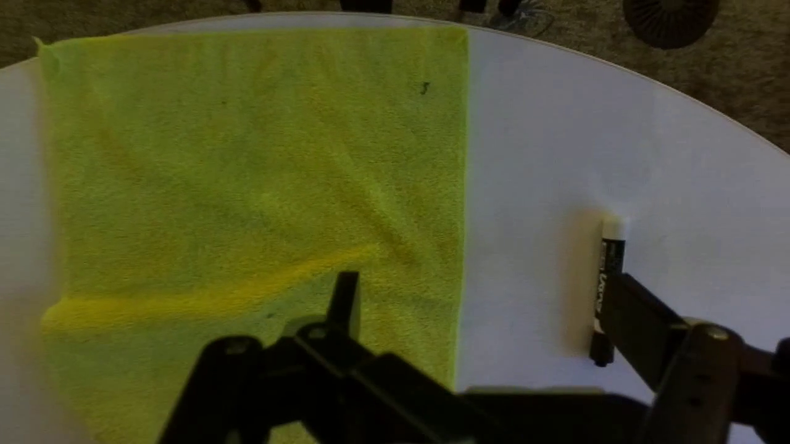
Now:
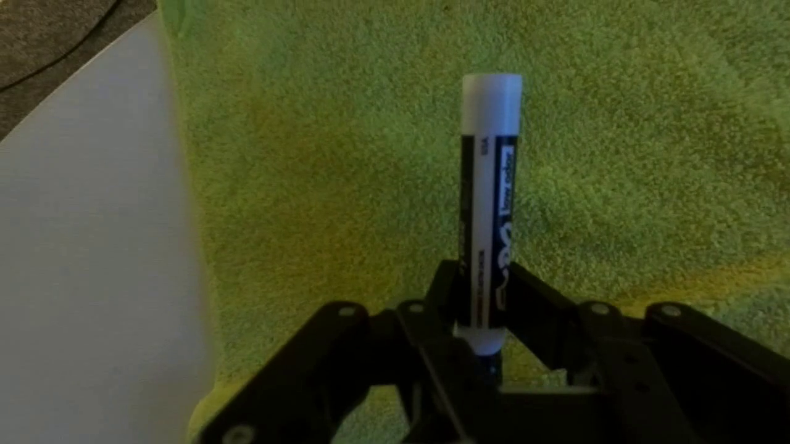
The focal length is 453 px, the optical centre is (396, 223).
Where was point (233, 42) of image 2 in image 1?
[91, 93]
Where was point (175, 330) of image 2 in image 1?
[33, 266]
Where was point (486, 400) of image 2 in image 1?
on the gripper
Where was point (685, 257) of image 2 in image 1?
[324, 245]
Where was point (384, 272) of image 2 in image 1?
[176, 240]
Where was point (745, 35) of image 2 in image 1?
[356, 147]
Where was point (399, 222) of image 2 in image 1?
[187, 213]
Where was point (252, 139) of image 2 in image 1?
[99, 153]
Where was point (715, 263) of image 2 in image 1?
[336, 248]
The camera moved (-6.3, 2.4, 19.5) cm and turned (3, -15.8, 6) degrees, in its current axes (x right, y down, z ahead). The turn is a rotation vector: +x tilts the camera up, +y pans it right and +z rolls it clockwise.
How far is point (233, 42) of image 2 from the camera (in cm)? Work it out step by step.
In image 1: (91, 93)
Lens distortion: small
Corrected for the turn = (91, 93) rotated by (-3, 15.8, -6) degrees = (241, 155)
Parallax in y = 155 − 42 = 113 px
Pixels from centre = 155 − 223 = -68 px
Depth = (focal length × move down − pixels from centre × move ahead) / parallax = (453 × 2.4 − (-68) × 19.5) / 113 = (1087.2 − (-1326)) / 113 = 2413.2 / 113 = 21.4 cm
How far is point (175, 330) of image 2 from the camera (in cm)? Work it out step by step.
In image 1: (33, 266)
Lens distortion: small
Corrected for the turn = (33, 266) rotated by (-3, 15.8, -6) degrees = (209, 308)
Parallax in x = 209 − 175 = 34 px
Pixels from centre = 209 − 396 = -187 px
Depth = (focal length × move right − pixels from centre × move ahead) / parallax = (453 × (-6.3) − (-187) × 19.5) / 34 = (-2853.9 − (-3646.5)) / 34 = 792.6 / 34 = 23.3 cm
